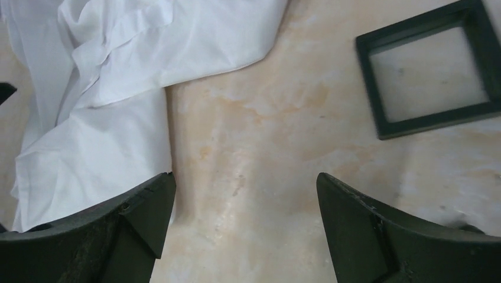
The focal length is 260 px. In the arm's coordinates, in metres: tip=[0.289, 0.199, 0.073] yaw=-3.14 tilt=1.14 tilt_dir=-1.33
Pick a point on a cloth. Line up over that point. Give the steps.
Cloth: pixel (105, 50)
Spot straight below the gripper: (280, 183)
Gap right in the image ~ -0.183 m
Gap up in the image ~ 0.145 m
Image right, in the arm's axes = (cos(yaw), sin(yaw)) = (cos(-3.14), sin(-3.14)) = (-1.000, -0.002)
Image up, in the arm's axes = (-sin(yaw), cos(yaw)) = (0.002, -1.000)
Move = gap right * image right + gap up * image up = -0.183 * (-1.000, -0.002) + 0.145 * (0.002, -1.000) = (0.183, -0.145) m
Goal = tip + move = (0.289, 0.199) + (0.183, -0.145) = (0.472, 0.054) m
Length of the move = sqrt(0.183**2 + (-0.145)**2) = 0.233 m
Lined up already (within 0.02 m)? 0.233 >= 0.02, so no
